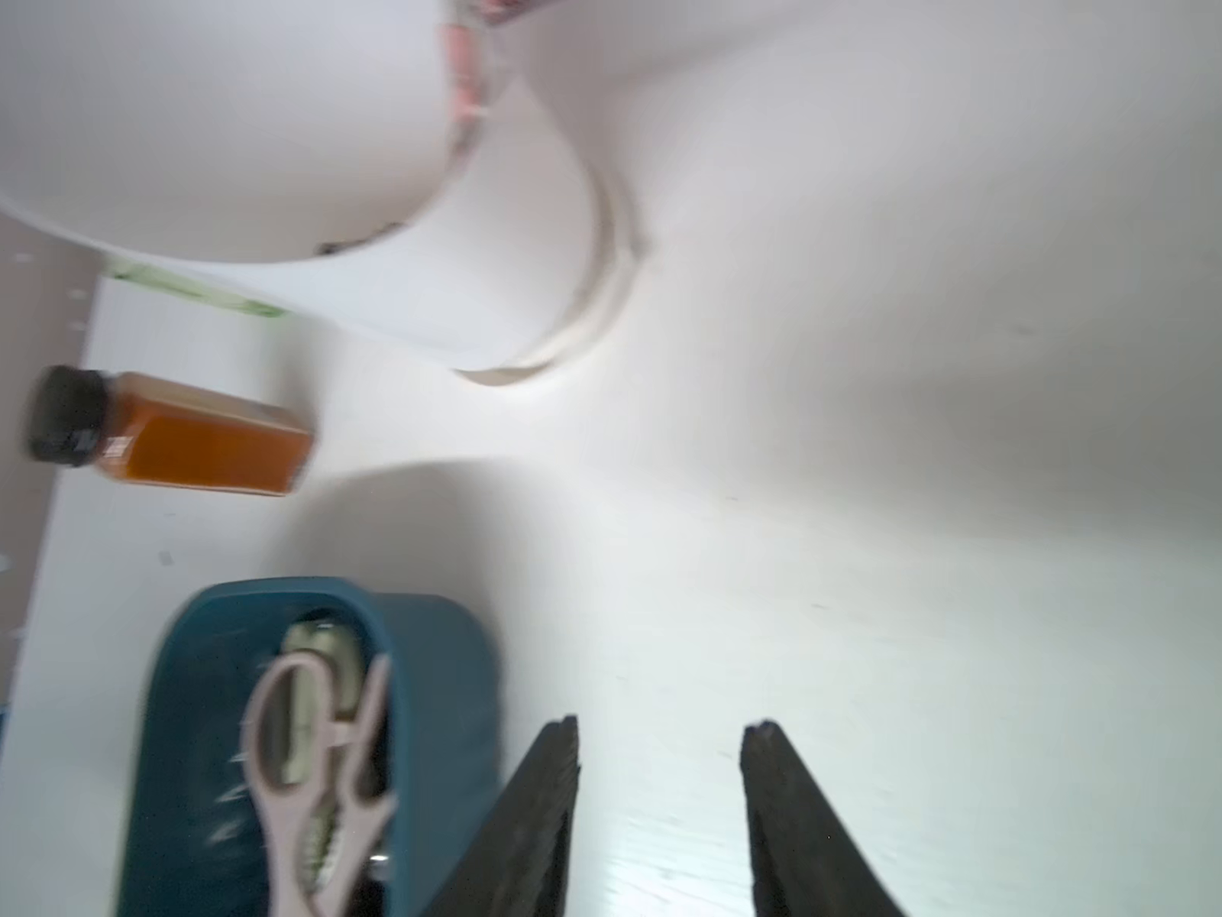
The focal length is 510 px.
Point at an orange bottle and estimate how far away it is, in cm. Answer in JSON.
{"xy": [204, 453], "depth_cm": 26.4}
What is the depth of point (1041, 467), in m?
0.17
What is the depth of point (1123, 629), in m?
0.16
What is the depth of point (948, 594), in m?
0.18
